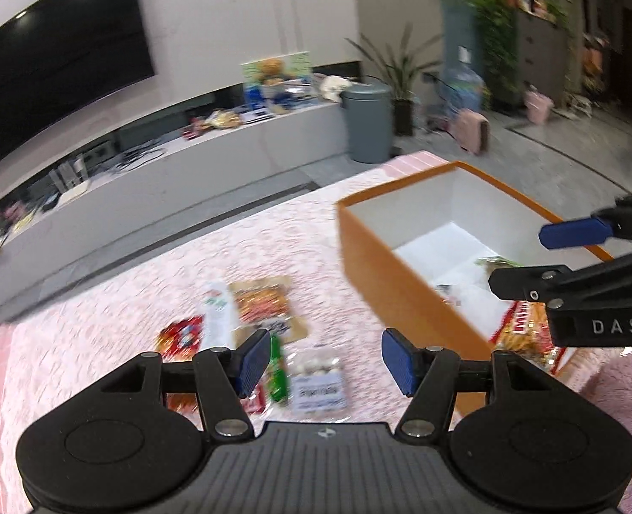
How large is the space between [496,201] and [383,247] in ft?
0.69

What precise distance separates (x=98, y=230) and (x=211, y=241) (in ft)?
3.90

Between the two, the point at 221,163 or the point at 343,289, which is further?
the point at 221,163

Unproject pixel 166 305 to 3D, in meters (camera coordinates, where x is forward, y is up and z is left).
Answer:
(0.429, -0.071, 0.222)

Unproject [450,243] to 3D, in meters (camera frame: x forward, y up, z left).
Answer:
(0.441, 0.021, -0.199)

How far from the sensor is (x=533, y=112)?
189.5cm

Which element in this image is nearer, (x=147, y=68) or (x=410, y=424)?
(x=410, y=424)

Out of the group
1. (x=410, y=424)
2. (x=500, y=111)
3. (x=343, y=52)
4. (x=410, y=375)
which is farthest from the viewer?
(x=500, y=111)

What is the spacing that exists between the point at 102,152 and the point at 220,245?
1.34 meters

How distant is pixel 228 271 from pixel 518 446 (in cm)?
45.5

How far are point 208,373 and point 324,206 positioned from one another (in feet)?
1.63

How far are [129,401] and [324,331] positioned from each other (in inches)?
12.24

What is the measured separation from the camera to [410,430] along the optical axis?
5.9cm

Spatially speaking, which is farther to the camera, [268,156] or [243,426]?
[268,156]

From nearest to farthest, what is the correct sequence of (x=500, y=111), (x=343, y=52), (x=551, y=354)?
(x=551, y=354) → (x=343, y=52) → (x=500, y=111)

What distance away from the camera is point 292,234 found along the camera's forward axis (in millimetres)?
512

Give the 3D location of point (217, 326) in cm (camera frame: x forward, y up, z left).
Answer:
(35.7, -8.2, 11.7)

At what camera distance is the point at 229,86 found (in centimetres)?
145.6

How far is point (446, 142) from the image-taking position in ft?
5.54

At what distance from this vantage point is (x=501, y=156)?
1.51 meters

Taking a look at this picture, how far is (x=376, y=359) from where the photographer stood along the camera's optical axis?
1.063ft

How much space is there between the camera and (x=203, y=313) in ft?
1.21

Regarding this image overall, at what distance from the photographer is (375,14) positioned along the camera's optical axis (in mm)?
1489
